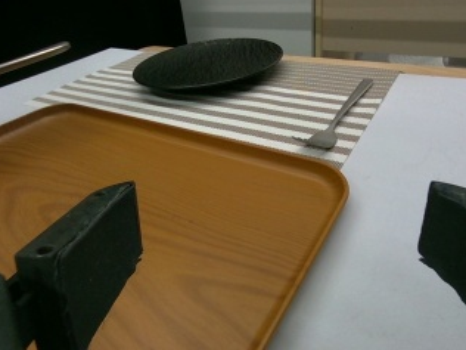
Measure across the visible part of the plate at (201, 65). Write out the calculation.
Physical size ≈ 20.3 cm
Opposite edges: (133, 74), (281, 53)
Size in pixels = √((281 − 133)² + (74 − 53)²) = 149 px
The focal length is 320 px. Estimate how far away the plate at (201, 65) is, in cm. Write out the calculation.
Depth = focal length × physical size ÷ size in pixels = 320 × 20.3 ÷ 149 = 43.6 cm
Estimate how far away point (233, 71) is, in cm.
43.2
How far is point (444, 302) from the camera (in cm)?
15.4
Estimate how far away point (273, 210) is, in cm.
21.5
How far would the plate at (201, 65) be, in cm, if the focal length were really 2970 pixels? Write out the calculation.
Depth = focal length × physical size ÷ size in pixels = 2970 × 20.3 ÷ 149 = 404.6 cm
